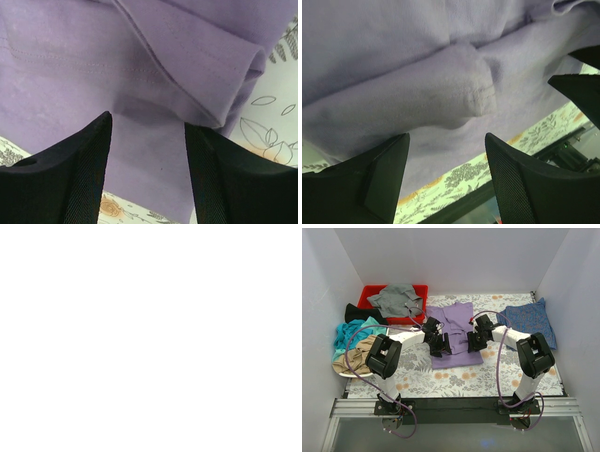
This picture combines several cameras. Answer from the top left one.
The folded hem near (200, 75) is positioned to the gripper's right.
